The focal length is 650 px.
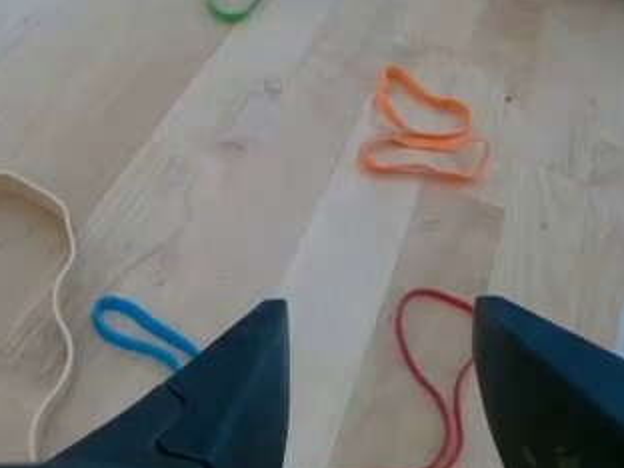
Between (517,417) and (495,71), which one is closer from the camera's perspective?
(517,417)

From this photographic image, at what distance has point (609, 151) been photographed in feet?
1.318

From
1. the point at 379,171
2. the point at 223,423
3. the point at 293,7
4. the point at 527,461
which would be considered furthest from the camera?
the point at 293,7

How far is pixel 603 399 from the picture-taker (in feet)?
0.227

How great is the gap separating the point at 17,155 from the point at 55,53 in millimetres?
75

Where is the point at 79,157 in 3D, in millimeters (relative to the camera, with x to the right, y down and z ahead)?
(-115, -38, 320)

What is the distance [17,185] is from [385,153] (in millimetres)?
189

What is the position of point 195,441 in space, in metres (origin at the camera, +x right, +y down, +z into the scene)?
(-0.011, 0.020, 0.063)

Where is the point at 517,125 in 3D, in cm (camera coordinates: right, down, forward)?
(12.7, -6.8, 39.8)

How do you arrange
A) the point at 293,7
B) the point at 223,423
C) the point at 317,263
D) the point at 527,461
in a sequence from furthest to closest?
the point at 293,7
the point at 317,263
the point at 527,461
the point at 223,423

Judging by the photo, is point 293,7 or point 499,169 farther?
point 293,7

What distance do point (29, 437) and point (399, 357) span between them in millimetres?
154

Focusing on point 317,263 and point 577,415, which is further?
point 317,263

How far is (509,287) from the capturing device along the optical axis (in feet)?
1.074

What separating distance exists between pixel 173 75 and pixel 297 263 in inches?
5.38

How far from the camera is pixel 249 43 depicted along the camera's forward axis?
39.2cm

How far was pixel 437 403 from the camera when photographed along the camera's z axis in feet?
0.934

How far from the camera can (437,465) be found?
26.9cm

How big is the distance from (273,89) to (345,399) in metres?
0.185

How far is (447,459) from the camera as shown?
10.70 inches

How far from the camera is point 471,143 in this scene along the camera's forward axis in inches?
14.98

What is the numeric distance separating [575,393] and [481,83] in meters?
0.370

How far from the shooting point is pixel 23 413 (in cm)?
24.9
